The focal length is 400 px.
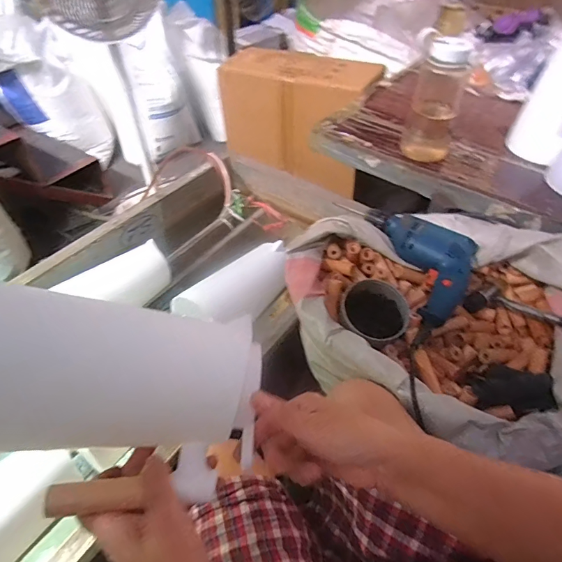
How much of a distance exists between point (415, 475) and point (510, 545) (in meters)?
0.077

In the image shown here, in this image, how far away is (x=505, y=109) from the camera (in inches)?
36.14

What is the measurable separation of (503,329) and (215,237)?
2.056ft

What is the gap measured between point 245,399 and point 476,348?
0.443 metres

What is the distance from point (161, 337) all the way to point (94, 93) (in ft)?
5.954

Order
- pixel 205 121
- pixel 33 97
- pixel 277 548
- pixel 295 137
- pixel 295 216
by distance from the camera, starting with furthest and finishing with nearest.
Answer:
pixel 205 121 > pixel 33 97 > pixel 295 137 > pixel 295 216 > pixel 277 548

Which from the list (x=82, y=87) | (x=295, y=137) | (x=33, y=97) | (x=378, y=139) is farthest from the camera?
(x=82, y=87)

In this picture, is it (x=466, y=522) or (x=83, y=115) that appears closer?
(x=466, y=522)

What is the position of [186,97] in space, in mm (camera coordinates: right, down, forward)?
(-437, -851, 1874)

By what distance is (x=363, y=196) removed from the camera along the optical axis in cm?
151.1

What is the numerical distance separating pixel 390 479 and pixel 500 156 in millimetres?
704

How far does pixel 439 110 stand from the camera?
2.371 ft

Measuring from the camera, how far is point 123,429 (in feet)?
1.041

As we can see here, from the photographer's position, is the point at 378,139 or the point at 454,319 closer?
the point at 454,319

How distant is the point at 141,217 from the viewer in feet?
2.886

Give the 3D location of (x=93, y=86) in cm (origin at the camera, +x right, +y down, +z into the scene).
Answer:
(-81.8, -84.5, 176.1)

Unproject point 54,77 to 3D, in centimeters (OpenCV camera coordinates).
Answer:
(-87.8, -78.8, 157.0)

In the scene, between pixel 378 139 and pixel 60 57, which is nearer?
pixel 378 139

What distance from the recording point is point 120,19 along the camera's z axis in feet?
3.729

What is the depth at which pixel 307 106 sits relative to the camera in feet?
3.565

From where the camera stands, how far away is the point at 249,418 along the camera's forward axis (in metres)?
0.325

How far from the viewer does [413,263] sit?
2.304 ft

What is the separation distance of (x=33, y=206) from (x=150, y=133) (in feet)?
1.901
